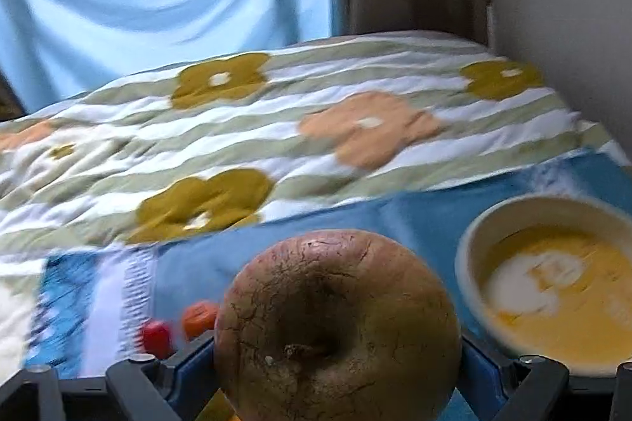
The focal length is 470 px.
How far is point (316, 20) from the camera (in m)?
1.602
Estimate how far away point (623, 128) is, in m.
1.026
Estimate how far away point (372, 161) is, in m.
0.892
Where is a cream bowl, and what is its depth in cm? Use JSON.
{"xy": [513, 215], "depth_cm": 42.3}
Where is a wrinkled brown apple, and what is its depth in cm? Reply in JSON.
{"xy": [340, 347], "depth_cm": 11.9}
